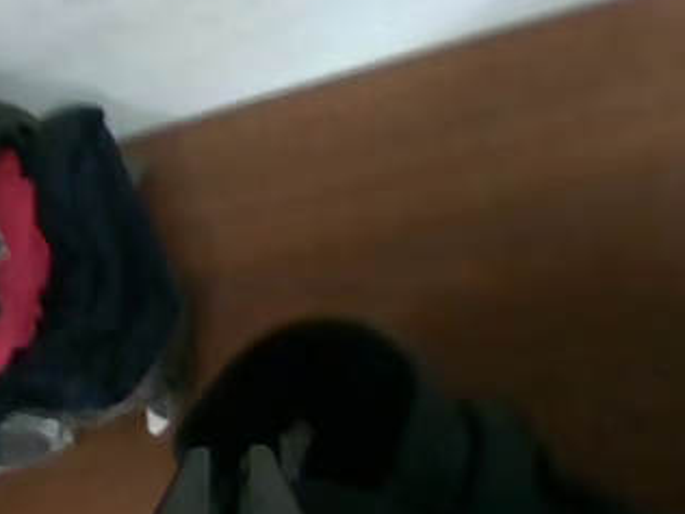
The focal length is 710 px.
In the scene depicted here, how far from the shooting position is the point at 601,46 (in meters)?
0.594

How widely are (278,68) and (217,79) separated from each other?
52 millimetres

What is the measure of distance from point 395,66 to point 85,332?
34.0 cm

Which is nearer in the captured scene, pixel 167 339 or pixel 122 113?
pixel 167 339

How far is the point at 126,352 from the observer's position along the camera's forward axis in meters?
0.481

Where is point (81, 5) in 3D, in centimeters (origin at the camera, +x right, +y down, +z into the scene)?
(-18.5, -17.9, 47.4)

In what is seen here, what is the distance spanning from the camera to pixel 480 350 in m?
0.515

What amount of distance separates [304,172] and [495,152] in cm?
15.1

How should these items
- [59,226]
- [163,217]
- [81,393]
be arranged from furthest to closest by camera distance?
[163,217] → [59,226] → [81,393]

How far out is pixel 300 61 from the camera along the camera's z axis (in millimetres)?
589

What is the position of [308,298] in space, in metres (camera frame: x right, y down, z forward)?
(-0.027, 0.031, 0.544)

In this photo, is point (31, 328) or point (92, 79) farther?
point (92, 79)

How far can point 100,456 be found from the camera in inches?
20.28

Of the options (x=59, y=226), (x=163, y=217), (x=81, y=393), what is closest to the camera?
(x=81, y=393)

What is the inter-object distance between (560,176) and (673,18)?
168mm

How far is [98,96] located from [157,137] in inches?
2.73

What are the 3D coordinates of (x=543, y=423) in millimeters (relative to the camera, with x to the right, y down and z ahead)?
(130, 110, 492)

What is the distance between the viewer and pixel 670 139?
1.827 feet

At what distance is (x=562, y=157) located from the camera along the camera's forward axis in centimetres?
56.2

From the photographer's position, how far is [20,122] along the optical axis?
1.668 ft

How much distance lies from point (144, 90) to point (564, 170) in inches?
13.38

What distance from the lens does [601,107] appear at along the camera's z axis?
574 mm

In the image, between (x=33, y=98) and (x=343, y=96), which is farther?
(x=343, y=96)
